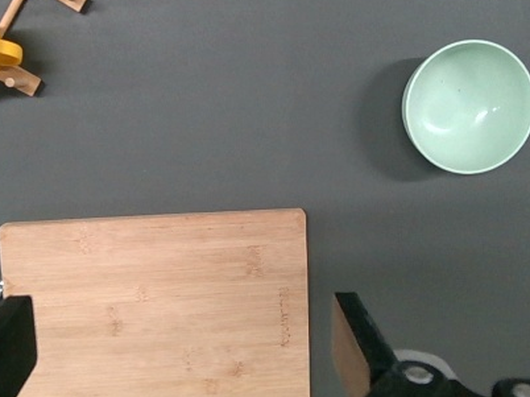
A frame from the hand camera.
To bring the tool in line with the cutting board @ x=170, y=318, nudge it left.
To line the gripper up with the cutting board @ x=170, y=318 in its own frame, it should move 4.2 cm left and 17.5 cm down.
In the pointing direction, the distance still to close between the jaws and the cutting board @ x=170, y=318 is 38.3 cm.
